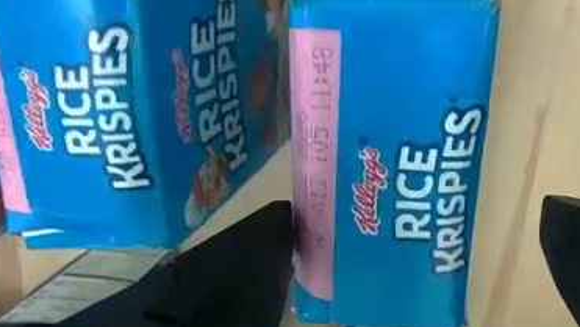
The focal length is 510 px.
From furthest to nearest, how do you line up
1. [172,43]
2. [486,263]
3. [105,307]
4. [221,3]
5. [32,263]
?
1. [32,263]
2. [486,263]
3. [221,3]
4. [172,43]
5. [105,307]

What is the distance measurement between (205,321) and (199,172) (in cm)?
7.3

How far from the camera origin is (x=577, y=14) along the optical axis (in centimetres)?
22.2

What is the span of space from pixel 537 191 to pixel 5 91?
23.7cm

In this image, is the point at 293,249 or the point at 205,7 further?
the point at 205,7

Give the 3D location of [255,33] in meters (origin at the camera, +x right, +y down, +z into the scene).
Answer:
(-0.011, -0.042, 0.164)

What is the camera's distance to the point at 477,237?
0.271 meters

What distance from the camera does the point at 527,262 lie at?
0.878 ft

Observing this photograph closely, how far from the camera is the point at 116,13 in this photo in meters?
0.110

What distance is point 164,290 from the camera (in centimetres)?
7.0

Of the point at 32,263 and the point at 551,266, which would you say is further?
the point at 32,263

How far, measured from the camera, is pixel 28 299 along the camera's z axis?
0.751ft

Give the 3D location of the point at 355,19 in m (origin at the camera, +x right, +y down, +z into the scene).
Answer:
(0.012, -0.027, 0.093)

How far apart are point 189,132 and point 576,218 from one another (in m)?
0.091

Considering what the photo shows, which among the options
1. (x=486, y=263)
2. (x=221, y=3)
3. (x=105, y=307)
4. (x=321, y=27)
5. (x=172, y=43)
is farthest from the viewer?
(x=486, y=263)

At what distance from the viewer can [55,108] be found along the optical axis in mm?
117

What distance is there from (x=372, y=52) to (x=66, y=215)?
80 mm

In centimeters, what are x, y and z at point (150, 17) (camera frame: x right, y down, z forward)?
(-3.0, -3.2, 11.4)

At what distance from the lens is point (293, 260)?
11.3cm

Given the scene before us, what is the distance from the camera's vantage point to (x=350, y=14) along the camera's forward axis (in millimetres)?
93

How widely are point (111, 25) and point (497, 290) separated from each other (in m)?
0.249

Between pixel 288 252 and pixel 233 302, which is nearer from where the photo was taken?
pixel 233 302
